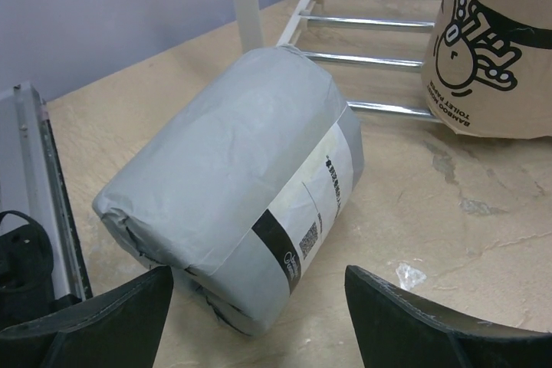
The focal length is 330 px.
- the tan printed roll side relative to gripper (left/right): right
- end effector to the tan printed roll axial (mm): 84
